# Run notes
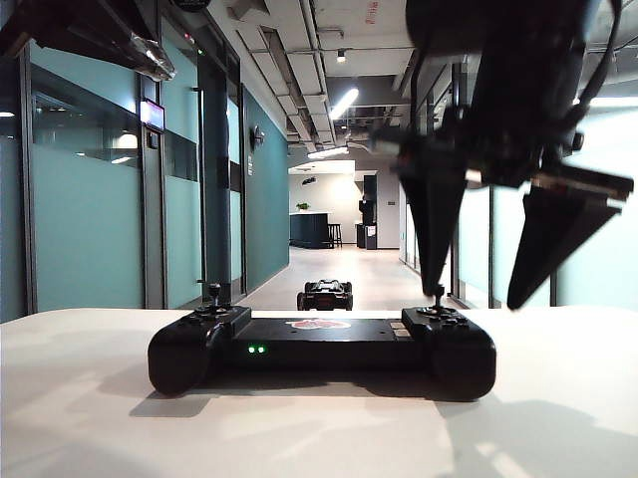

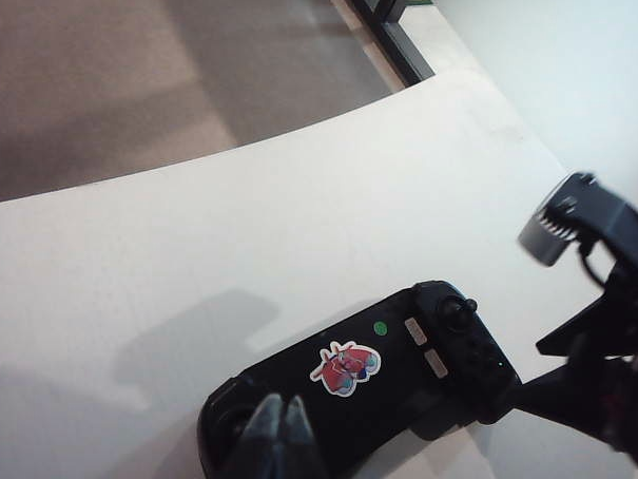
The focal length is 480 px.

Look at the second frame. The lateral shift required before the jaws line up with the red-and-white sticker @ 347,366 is 1.9 centimetres right.
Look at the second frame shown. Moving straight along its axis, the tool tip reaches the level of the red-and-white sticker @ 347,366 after 16.5 centimetres.
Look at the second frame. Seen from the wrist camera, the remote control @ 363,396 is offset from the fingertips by 2.9 centimetres right.
